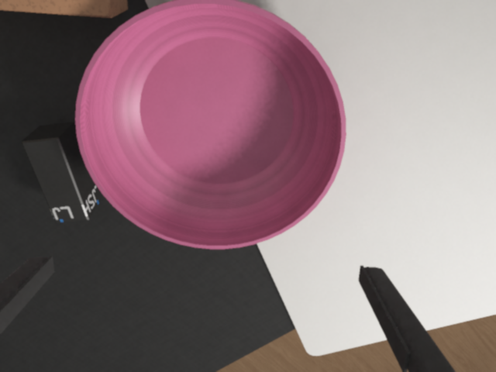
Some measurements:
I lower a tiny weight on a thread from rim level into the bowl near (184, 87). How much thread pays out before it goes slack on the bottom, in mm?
35
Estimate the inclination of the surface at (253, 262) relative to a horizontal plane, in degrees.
0
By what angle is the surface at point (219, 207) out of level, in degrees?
46
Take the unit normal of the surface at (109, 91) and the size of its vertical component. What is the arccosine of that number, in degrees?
54
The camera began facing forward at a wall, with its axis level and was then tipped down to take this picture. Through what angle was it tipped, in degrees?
60
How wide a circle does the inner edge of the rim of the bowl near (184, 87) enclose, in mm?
123
